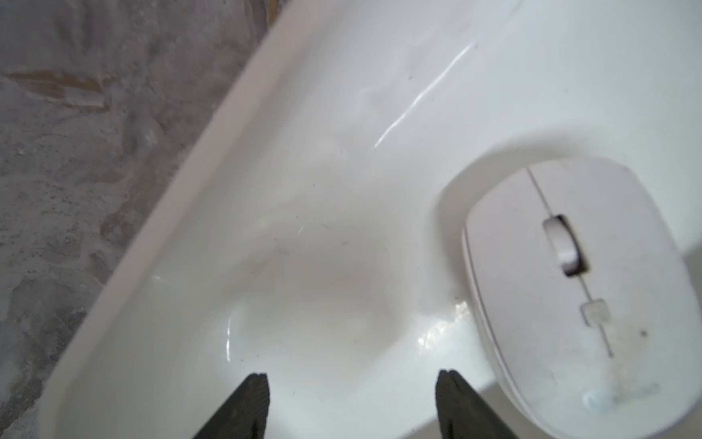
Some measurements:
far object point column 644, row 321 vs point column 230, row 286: point column 230, row 286
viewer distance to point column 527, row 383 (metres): 0.083
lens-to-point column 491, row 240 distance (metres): 0.088
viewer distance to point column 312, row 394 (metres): 0.135
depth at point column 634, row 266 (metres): 0.076
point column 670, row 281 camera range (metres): 0.075
